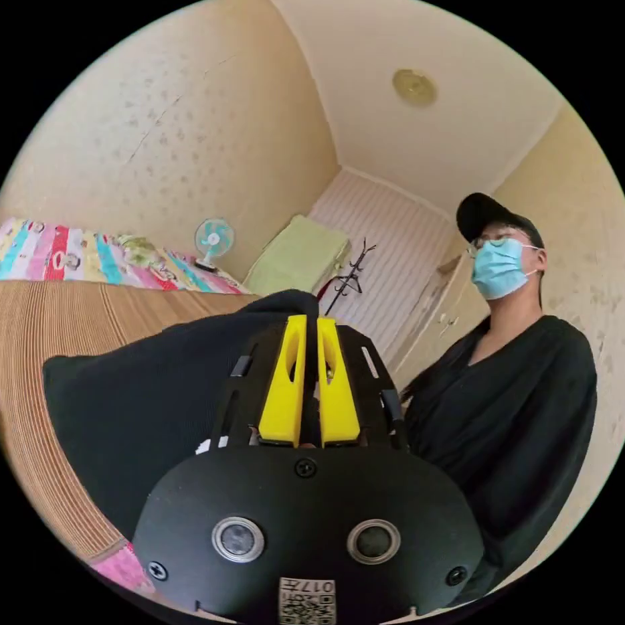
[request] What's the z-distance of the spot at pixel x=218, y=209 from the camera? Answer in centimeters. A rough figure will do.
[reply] approx. 203 cm
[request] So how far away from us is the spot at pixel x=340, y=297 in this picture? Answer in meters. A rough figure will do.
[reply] approx. 3.72 m
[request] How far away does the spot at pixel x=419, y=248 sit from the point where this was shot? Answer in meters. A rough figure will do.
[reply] approx. 3.42 m
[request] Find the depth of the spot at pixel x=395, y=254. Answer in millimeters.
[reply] approx. 3530 mm
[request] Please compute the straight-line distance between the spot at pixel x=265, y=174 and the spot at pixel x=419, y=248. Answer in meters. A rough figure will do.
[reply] approx. 3.16 m
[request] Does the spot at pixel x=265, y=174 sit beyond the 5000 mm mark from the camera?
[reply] no
